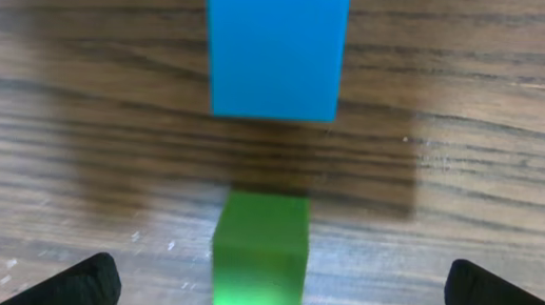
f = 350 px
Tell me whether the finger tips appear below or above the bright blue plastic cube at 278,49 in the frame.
Below
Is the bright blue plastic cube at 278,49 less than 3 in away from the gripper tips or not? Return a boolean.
True
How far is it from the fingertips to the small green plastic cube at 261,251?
Approximately 1.3 cm
